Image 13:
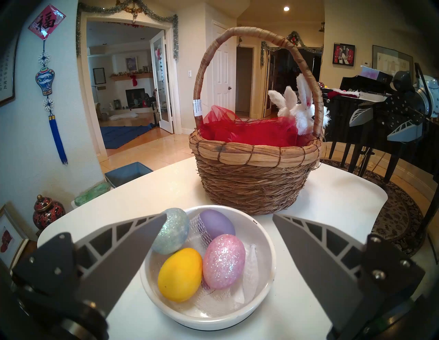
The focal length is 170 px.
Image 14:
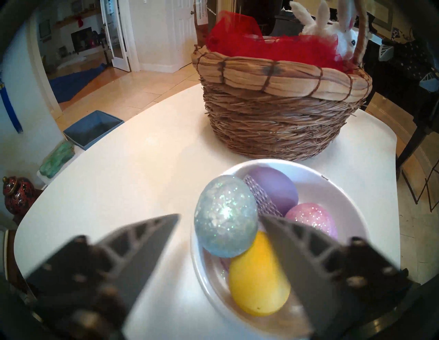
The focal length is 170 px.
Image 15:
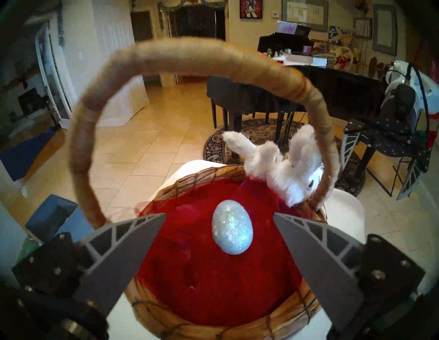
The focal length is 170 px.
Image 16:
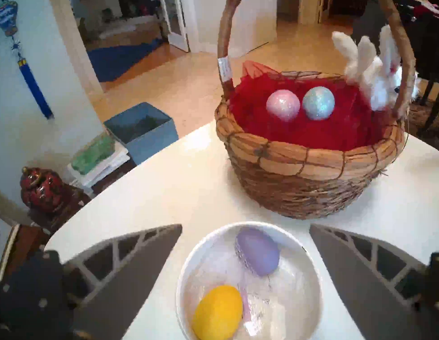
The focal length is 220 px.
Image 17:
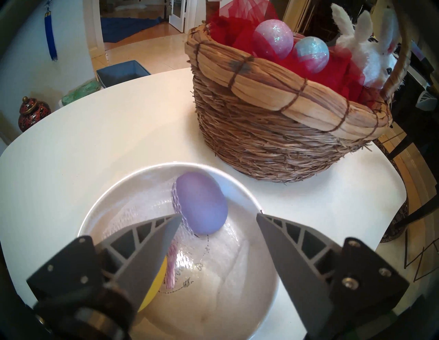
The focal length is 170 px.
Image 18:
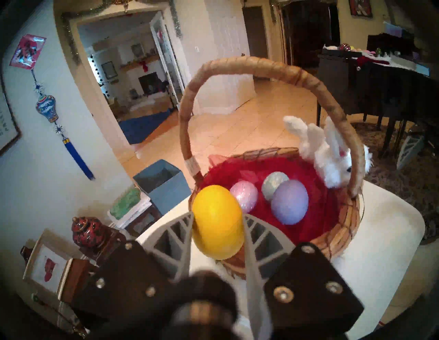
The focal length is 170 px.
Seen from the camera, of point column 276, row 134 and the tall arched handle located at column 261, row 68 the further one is point column 276, row 134.
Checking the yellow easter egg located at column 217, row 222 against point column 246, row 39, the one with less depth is the yellow easter egg located at column 217, row 222.
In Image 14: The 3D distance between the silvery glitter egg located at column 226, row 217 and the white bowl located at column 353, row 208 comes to twelve centimetres.
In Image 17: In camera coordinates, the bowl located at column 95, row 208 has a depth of eleven centimetres.
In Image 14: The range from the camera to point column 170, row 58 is two hundred fifty-four centimetres.
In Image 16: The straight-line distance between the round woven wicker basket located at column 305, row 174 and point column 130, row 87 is two hundred eighty-five centimetres.
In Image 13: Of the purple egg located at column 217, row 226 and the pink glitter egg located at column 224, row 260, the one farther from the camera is the purple egg.
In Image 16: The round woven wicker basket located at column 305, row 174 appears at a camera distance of twenty centimetres.
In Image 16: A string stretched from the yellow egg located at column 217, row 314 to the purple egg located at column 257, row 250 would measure seven centimetres.
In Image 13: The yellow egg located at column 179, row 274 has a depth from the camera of fourteen centimetres.
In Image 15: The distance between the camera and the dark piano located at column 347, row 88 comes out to eighty centimetres.
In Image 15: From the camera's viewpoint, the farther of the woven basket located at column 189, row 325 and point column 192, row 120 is point column 192, row 120.
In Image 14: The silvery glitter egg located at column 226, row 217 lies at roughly nine centimetres from the camera.
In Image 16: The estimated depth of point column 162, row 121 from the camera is one hundred forty-seven centimetres.
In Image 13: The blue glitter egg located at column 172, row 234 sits sixteen centimetres from the camera.
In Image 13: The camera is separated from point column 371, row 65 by one hundred ninety centimetres.
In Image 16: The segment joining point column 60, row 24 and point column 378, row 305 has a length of two hundred seventy-seven centimetres.
